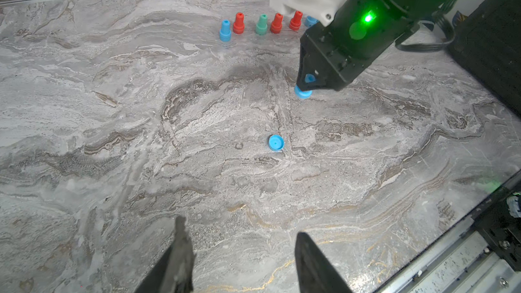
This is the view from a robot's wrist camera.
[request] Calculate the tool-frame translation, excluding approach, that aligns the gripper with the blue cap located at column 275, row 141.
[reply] 5.5 centimetres to the right, then 11.1 centimetres down
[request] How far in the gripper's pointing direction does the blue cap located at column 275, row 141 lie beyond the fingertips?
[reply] 25.9 centimetres
